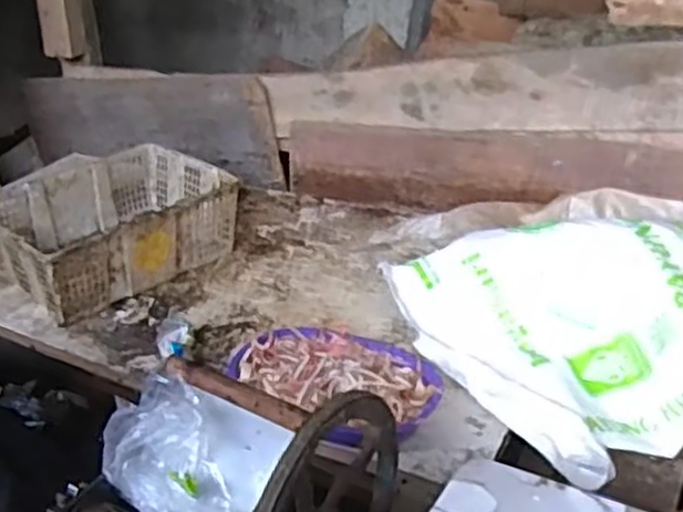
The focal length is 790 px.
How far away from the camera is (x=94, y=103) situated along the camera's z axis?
2115 mm

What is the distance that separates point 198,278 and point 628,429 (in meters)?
0.799

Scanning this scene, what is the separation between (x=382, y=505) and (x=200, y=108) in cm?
135.2

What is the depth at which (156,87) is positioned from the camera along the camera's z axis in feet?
6.470

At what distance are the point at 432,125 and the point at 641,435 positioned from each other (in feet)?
2.758

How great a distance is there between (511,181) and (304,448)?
47.46 inches

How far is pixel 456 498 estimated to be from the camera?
76.6 cm

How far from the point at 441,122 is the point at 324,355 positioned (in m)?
0.737

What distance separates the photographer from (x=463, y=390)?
1216 mm

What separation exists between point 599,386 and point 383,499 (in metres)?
0.473

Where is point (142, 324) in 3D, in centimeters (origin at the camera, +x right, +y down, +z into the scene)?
(-37.6, 12.9, 144.0)

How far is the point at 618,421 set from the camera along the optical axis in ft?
3.761

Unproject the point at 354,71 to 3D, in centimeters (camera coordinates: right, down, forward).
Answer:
(1.4, -40.0, 177.1)

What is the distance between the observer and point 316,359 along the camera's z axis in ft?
3.913

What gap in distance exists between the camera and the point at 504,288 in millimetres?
1243

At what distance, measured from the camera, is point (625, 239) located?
1.237 m

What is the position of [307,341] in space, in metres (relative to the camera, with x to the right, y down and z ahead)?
(-0.061, 0.133, 1.249)

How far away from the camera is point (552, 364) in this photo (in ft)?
3.899
